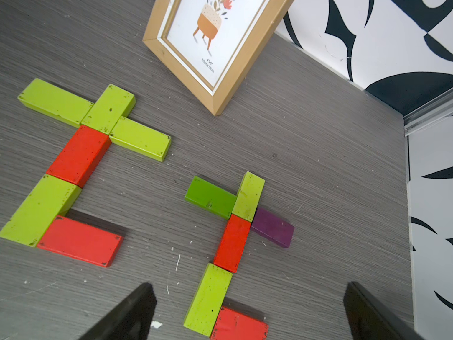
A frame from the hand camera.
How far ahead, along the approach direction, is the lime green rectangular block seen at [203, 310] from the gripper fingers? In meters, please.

about 0.065 m

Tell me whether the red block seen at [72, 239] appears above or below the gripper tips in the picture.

above

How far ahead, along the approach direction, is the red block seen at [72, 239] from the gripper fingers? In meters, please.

about 0.080 m

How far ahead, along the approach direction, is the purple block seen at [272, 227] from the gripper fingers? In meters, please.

about 0.145 m

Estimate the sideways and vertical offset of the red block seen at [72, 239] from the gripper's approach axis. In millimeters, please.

left by 174 mm / down by 44 mm

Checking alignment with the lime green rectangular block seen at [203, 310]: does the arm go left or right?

left

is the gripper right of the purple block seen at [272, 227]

no

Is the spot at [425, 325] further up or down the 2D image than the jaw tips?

down

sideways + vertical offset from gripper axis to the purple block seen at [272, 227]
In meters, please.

right by 0.023 m / down by 0.084 m

